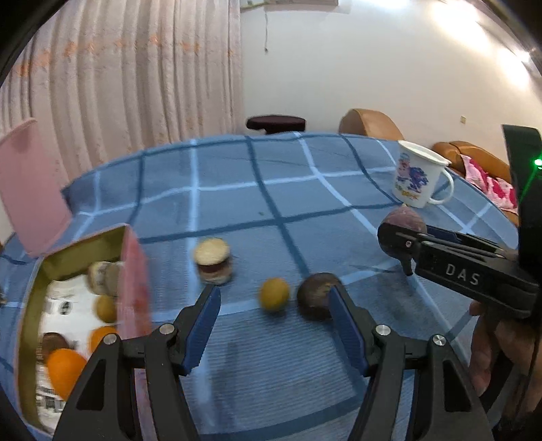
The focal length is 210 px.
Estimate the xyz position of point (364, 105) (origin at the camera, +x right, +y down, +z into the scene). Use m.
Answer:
(1.058, -1.479, 1.907)

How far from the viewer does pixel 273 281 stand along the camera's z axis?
15.6 cm

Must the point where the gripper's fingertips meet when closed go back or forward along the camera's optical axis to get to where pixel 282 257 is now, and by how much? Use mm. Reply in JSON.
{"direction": "forward", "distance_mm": 77}

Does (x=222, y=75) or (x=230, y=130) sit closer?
(x=222, y=75)

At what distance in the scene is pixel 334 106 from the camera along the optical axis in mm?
2017

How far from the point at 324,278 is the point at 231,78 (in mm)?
2365

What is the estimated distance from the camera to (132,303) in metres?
0.12

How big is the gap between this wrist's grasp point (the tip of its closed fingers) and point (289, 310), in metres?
0.04

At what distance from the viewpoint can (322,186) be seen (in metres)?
0.32

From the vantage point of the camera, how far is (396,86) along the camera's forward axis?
1.63m

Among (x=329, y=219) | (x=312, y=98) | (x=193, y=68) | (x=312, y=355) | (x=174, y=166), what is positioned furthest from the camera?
(x=312, y=98)

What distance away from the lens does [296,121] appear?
180.7 cm

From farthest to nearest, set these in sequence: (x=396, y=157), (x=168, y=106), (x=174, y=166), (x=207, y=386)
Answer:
(x=168, y=106) > (x=396, y=157) > (x=174, y=166) > (x=207, y=386)

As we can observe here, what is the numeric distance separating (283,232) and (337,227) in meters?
0.07

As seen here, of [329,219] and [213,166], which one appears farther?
[213,166]

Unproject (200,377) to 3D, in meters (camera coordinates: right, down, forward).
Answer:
(-0.050, 0.099, 0.113)

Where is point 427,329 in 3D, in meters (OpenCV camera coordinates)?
(0.138, 0.085, 0.134)

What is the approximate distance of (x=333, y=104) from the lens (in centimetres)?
201.0

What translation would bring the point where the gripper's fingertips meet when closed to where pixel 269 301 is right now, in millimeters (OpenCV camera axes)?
(-3, 15, 17)

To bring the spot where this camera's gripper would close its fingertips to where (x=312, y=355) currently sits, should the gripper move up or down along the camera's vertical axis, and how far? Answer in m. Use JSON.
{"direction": "down", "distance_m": 0.052}

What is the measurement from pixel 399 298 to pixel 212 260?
6.79 inches

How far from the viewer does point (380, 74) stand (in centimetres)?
159.6

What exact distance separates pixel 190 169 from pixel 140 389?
0.33 meters

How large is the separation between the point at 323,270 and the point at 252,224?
10.1cm

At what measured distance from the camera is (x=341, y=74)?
174.3cm

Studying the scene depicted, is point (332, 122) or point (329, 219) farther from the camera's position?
point (332, 122)

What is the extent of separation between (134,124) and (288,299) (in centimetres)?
132.5
